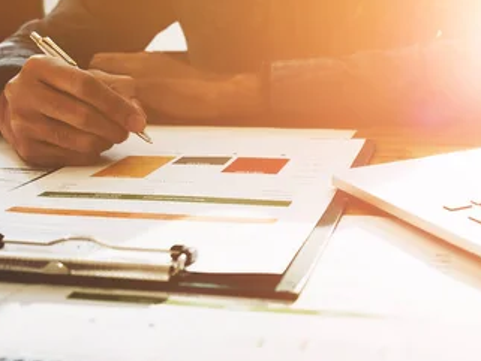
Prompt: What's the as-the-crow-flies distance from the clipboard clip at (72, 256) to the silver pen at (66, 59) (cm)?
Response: 29 cm

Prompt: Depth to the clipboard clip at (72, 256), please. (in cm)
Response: 47 cm

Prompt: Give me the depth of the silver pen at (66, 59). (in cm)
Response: 72 cm

